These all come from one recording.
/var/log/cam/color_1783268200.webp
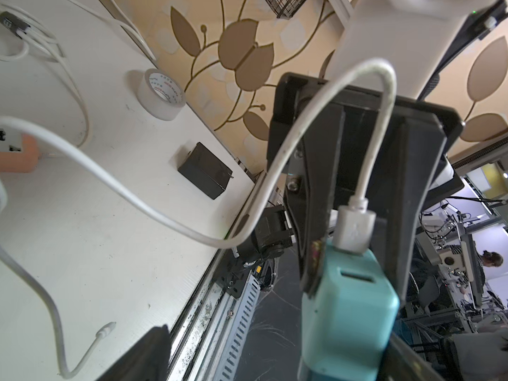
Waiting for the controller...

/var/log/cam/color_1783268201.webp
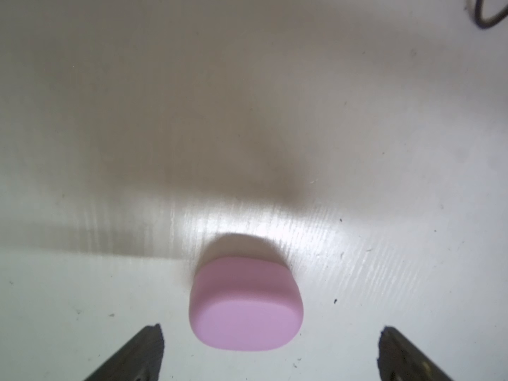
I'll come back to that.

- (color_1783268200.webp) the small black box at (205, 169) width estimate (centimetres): 10.0
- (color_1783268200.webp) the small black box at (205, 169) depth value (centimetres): 50.2
